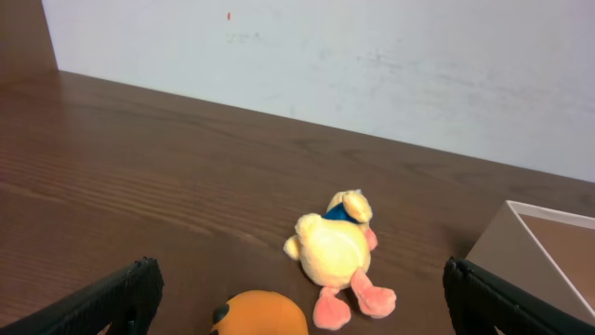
Does pixel (464,252) or pixel (162,83) sit farther from the camera? -> pixel (162,83)
Does pixel (451,88) or pixel (162,139) sit farther from the camera? -> pixel (451,88)
distance from camera to pixel (385,111)? In cm, please. -> 57.8
i need the depth for pixel (536,15)
In cm, please. -> 46.8
camera to pixel (215,71) distance pls
In cm, please. -> 57.8
